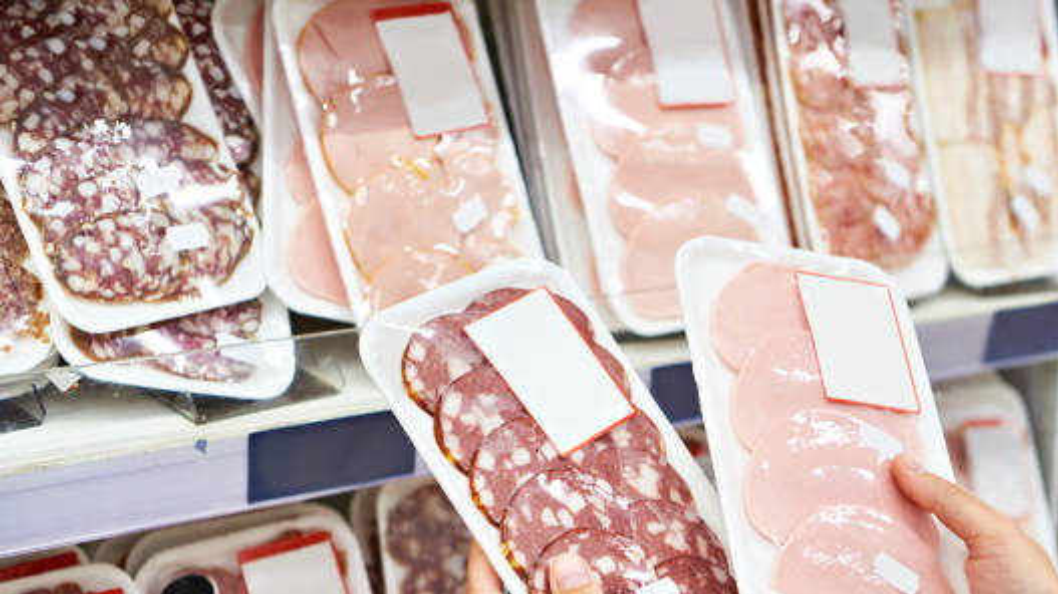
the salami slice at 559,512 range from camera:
634mm.
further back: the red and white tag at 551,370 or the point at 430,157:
The point at 430,157.
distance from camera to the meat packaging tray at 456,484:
637mm.
